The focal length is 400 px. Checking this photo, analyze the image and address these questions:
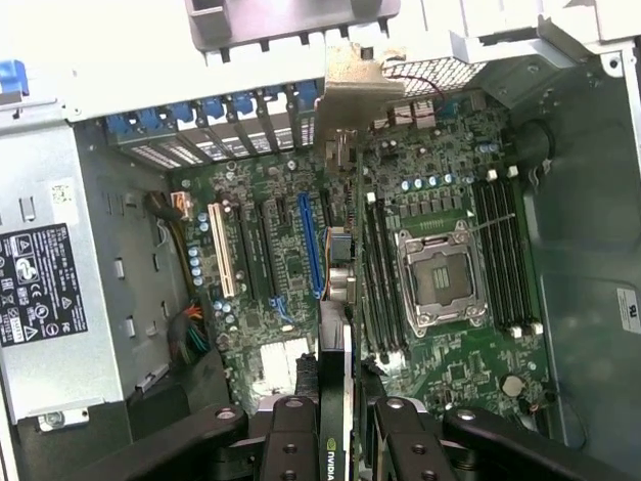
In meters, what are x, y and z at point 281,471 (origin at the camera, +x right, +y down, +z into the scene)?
(-0.008, 0.046, 0.079)

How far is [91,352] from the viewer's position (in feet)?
0.76

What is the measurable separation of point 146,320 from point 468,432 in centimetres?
24.5

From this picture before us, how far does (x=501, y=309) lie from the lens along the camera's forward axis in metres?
0.38

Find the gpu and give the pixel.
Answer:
[339, 335]

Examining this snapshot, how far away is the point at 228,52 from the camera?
0.40m

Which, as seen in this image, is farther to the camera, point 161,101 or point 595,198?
point 595,198

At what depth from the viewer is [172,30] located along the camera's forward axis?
394mm

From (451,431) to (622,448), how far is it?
30.3 cm

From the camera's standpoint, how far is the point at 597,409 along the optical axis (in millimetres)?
326

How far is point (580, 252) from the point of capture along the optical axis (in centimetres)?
31.6

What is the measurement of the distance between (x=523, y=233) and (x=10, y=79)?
0.41m

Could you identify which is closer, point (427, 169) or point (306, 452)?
point (306, 452)

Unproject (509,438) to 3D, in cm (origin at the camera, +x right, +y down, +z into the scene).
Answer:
(4.4, 4.6, 9.1)

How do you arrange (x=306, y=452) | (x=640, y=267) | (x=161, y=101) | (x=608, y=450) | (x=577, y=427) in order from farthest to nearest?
(x=577, y=427) → (x=608, y=450) → (x=640, y=267) → (x=161, y=101) → (x=306, y=452)

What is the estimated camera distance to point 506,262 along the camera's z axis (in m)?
0.38

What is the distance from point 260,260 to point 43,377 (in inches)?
7.51

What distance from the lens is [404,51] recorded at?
0.757 feet
